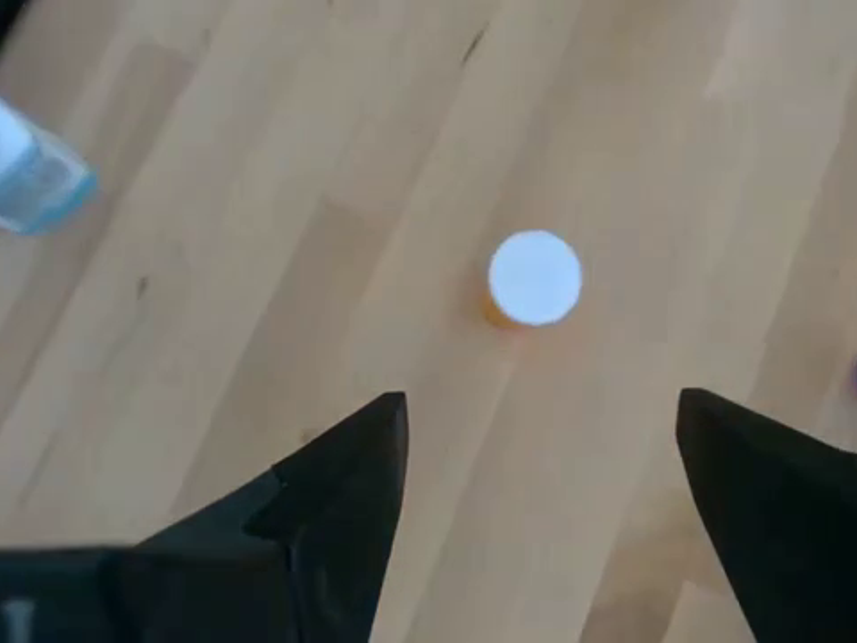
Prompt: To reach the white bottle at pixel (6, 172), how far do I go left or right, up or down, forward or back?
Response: Left 21.9 cm, up 2.8 cm and forward 15.3 cm.

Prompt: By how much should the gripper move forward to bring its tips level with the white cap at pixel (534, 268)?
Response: 16.3 cm.

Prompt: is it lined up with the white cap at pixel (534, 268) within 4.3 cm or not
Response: Yes.

